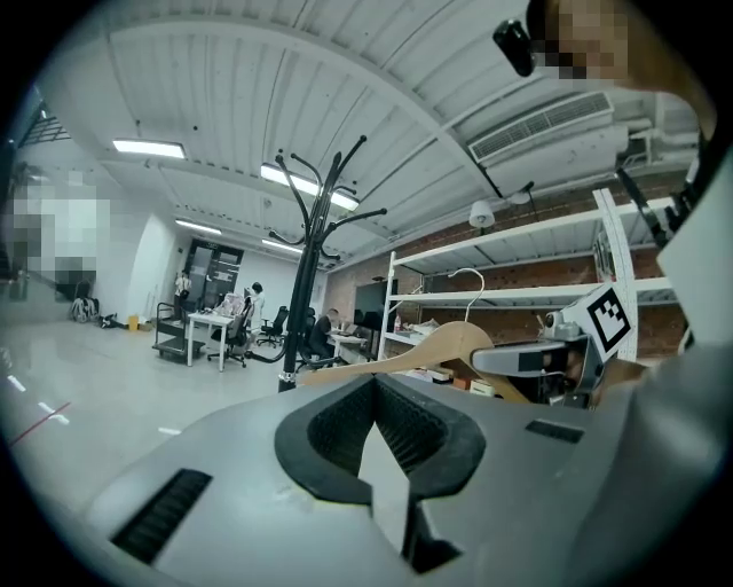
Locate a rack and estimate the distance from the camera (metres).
(306,275), 0.5 m
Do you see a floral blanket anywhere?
No
